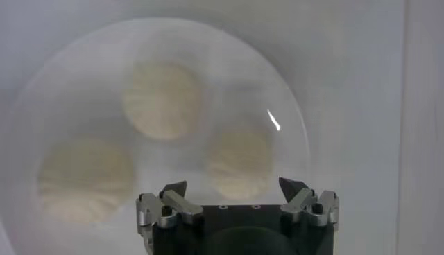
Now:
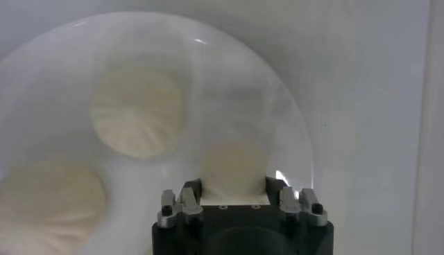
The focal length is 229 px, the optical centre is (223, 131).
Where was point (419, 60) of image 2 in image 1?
[397, 65]
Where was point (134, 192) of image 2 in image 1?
[156, 170]
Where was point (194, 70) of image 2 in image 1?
[208, 67]
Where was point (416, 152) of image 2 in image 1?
[396, 143]
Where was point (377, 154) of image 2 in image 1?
[363, 145]
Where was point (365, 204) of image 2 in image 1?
[353, 188]
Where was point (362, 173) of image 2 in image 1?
[350, 161]
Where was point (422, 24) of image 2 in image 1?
[398, 34]
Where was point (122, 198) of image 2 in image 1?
[145, 175]
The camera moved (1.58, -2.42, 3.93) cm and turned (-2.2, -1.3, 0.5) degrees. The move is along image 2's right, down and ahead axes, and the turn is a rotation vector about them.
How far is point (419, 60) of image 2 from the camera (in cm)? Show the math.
Same point in image 1: (397, 65)
Lens distortion: small
Without the rotation = (397, 65) rotated by (2.2, 1.3, -0.5) degrees = (407, 52)
Shift in x = 407 - 419 = -12 px
Pixels from centre = 407 - 223 = 184 px
Depth = (focal length × move right - pixels from centre × move ahead) / shift = (229 × 1.58 - 184 × 3.93) / (-12) = (361.82 - 723.12) / (-12) = -361.3 / (-12) = 30.1 cm
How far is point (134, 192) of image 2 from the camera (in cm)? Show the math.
Same point in image 1: (156, 170)
Lens distortion: small
Without the rotation = (156, 170) rotated by (2.2, 1.3, -0.5) degrees = (162, 161)
Shift in y = 161 - 192 = -31 px
Pixels from centre = 161 - 131 = 30 px
Depth = (focal length × move down - pixels from centre × move ahead) / shift = (229 × (-2.42) - 30 × 3.93) / (-31) = (-554.18 - 117.9) / (-31) = -672.08 / (-31) = 21.7 cm
